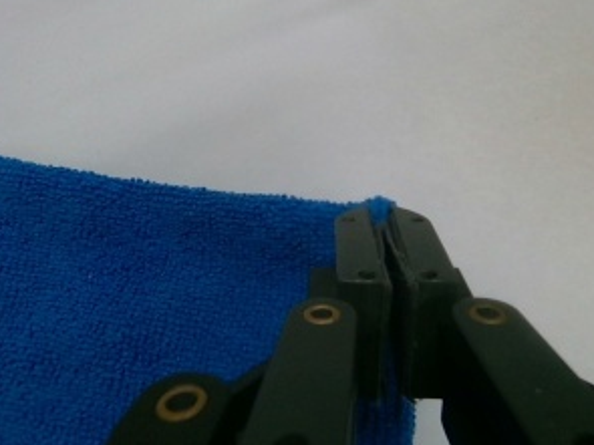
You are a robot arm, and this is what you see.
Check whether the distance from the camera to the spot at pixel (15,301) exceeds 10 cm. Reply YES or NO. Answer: YES
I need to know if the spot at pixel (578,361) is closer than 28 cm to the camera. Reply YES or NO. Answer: YES
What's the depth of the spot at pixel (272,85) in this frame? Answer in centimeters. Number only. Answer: 19.1
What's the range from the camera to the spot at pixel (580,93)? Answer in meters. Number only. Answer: 0.198
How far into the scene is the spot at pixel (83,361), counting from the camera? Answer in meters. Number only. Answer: 0.117
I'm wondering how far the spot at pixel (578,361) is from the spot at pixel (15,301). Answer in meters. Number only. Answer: 0.175
